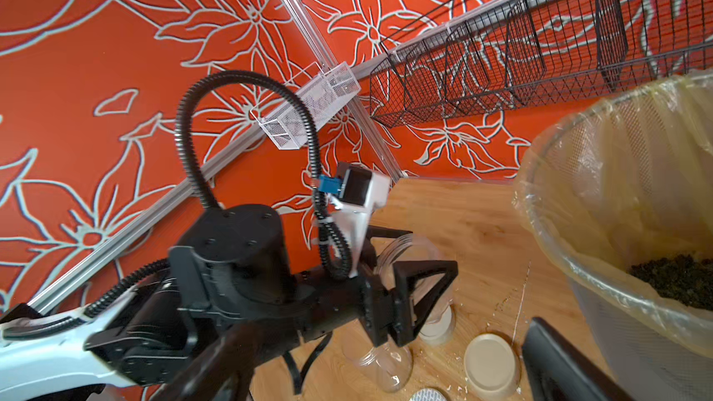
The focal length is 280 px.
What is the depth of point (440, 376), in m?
0.475
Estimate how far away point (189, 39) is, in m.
0.665
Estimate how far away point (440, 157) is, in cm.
88.3
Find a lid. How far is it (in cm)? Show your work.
Pixel: (489, 359)
Edge pixels: (464, 363), (516, 363)
Size in the image = 516 - 464 = 52 px
True size ≈ 8.0 cm
Distance = focal length × true size / size in the image = 280 × 8.0 / 52 = 43.1 cm
